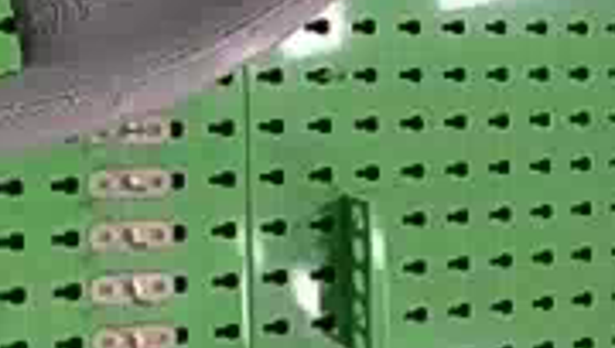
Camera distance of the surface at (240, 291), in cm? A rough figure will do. 72 cm.
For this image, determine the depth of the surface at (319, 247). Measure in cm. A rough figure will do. 73 cm.
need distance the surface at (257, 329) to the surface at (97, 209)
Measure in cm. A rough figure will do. 19 cm.
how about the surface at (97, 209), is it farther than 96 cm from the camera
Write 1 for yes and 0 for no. 0
